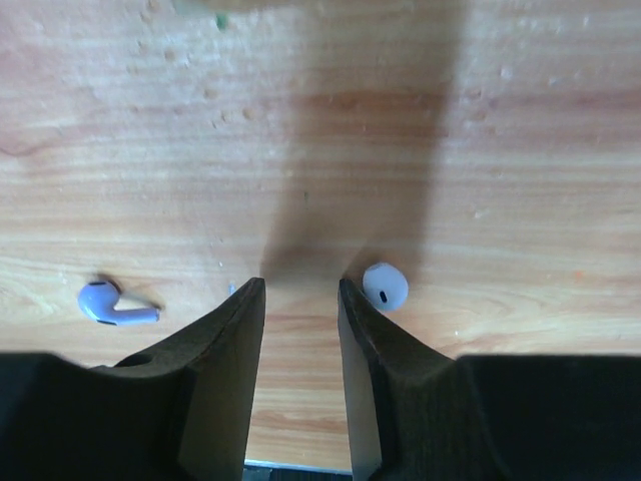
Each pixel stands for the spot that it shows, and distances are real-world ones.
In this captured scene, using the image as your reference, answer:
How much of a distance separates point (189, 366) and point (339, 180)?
0.072 m

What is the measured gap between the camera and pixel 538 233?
0.406ft

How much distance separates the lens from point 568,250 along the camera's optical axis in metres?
0.126

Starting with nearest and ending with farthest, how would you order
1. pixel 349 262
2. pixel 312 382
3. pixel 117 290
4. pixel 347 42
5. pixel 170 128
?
pixel 347 42, pixel 170 128, pixel 349 262, pixel 117 290, pixel 312 382

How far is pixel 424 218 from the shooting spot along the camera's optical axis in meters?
0.126

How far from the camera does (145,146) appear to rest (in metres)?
0.122

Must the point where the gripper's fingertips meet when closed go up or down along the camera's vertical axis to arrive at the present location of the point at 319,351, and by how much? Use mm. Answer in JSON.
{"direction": "down", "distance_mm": 33}

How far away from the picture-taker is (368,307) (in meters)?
0.113

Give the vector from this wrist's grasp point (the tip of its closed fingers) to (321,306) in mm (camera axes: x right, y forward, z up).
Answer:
(8, 11, -8)

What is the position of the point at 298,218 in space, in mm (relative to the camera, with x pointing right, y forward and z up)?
(-6, 132, 6)

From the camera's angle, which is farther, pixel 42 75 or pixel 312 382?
pixel 312 382

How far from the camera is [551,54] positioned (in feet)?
0.298

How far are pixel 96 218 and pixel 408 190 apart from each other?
0.114 meters

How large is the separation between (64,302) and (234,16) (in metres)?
0.158

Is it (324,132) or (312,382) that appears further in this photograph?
(312,382)

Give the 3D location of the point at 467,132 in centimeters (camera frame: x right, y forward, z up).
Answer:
(4.1, 10.6, 2.9)

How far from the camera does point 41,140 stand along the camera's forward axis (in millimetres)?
126

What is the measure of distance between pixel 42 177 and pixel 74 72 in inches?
1.82

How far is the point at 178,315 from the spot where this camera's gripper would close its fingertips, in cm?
6.6

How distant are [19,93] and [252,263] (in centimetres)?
9.0

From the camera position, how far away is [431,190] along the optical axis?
119 mm

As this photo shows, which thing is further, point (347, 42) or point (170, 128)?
point (170, 128)

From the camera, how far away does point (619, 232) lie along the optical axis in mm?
120

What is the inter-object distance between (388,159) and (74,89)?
94mm

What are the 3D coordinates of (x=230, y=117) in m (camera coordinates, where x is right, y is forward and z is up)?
(-0.025, 0.112, 0.035)

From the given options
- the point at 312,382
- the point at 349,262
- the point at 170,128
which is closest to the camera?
the point at 170,128

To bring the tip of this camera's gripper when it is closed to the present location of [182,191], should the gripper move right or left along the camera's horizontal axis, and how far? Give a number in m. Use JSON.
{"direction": "left", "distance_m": 0.039}
